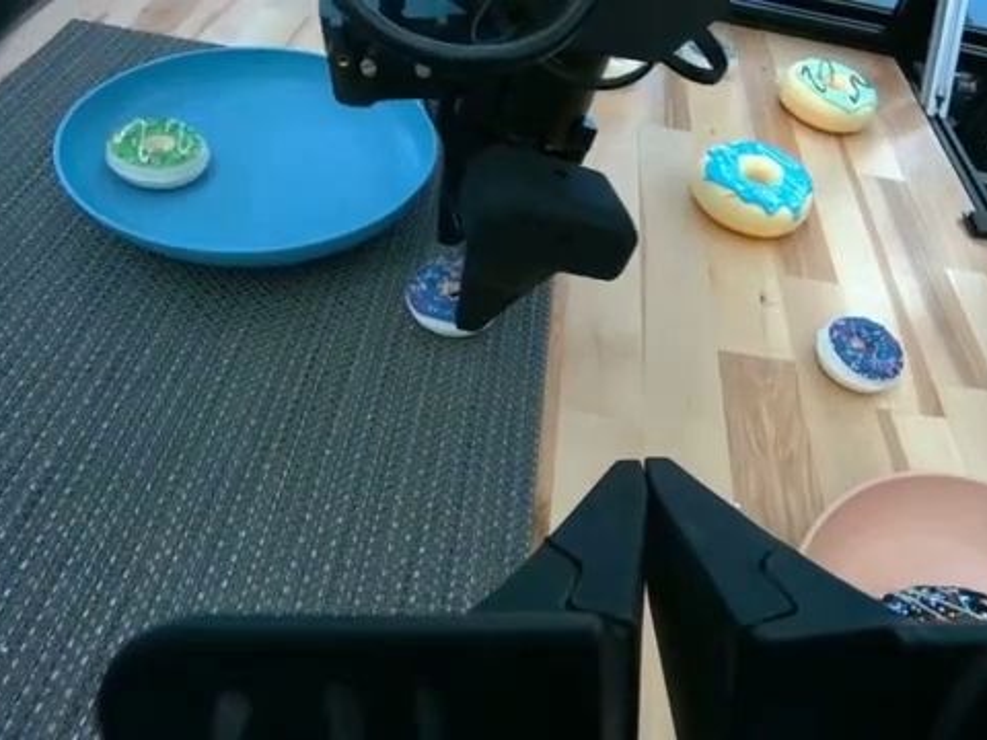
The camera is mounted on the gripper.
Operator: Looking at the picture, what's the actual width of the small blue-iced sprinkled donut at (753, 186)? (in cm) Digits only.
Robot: 7.9
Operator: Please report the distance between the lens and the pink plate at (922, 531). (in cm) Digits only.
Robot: 32.3
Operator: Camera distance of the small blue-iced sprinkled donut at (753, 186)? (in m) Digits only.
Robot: 0.445
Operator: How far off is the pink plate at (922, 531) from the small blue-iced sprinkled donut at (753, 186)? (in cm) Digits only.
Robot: 24.3
